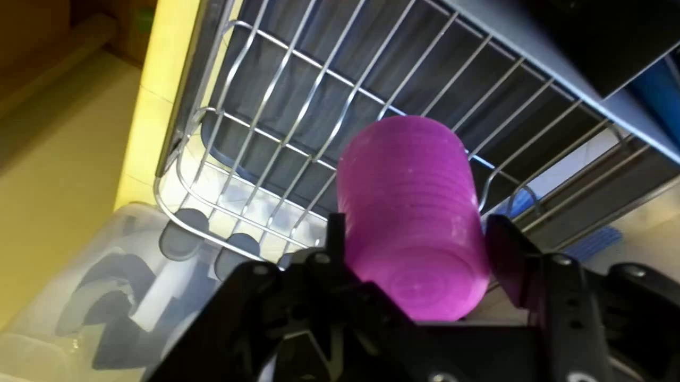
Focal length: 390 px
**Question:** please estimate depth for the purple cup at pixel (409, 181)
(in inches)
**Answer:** ~6.2 inches

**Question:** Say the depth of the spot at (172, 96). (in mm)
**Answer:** ~405 millimeters

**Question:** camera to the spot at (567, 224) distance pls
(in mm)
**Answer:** ~338 millimeters

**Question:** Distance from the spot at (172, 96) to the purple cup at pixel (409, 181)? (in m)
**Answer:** ~0.335 meters

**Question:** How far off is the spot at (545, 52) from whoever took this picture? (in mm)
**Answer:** ~197 millimeters

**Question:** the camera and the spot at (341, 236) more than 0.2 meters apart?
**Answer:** no

